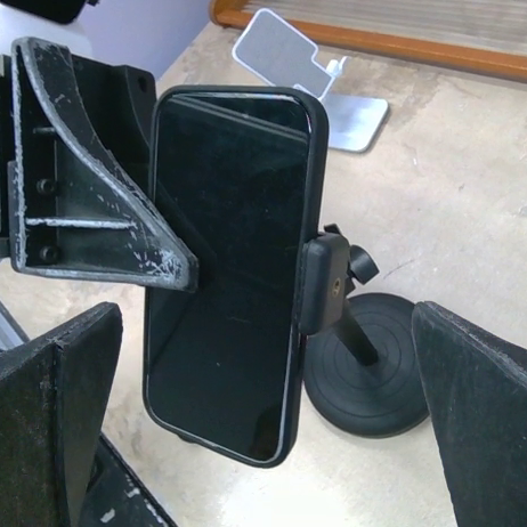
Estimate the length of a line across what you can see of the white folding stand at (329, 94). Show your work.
Actual span ≈ 16.0 cm
Opposite edges: (250, 22), (375, 136)
Span in the image = √((375 − 250)² + (136 − 22)²) = 169 px
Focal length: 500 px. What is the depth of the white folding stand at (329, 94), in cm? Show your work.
Depth = focal length × actual span / span in the image = 500 × 16.0 / 169 = 47.3 cm
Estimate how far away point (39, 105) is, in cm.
20.2
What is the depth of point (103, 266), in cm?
21.0
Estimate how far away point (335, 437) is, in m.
0.38
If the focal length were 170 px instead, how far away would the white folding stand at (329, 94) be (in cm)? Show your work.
Depth = focal length × actual span / span in the image = 170 × 16.0 / 169 = 16.1 cm
